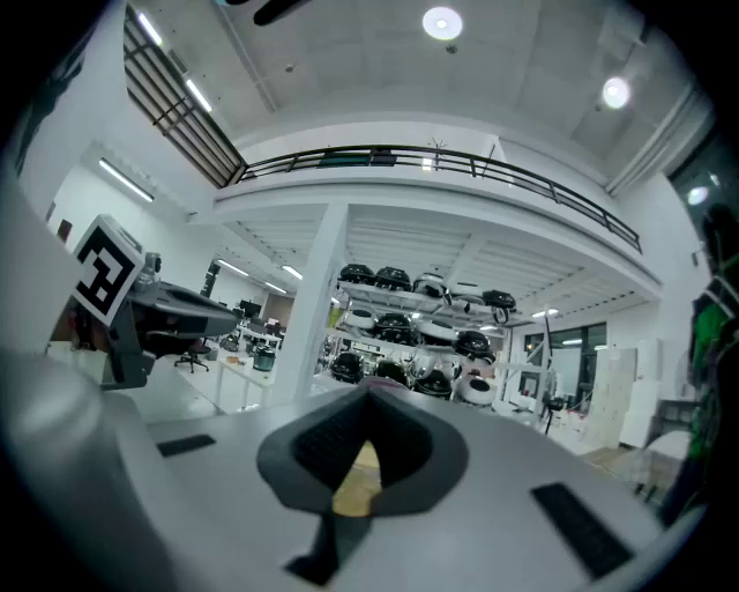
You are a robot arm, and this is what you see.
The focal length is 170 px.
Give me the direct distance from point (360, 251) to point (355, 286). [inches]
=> 64.0 in
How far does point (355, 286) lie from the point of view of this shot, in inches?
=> 56.6 in
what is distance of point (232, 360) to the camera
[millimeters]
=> 1692 mm
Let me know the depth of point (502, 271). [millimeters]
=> 2366 mm
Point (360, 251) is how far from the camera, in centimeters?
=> 290.7 cm
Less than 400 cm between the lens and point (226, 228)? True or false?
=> true
